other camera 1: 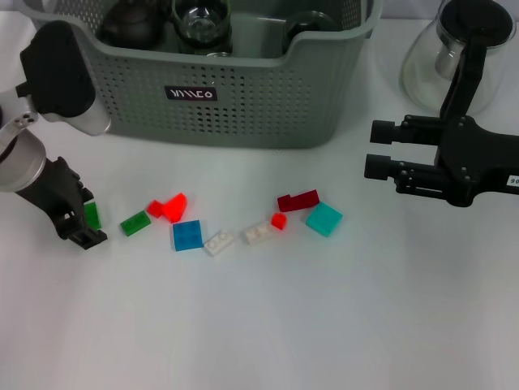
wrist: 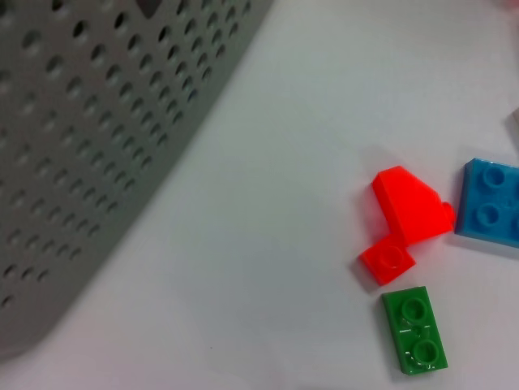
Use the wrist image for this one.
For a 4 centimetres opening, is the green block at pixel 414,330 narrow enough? Yes.
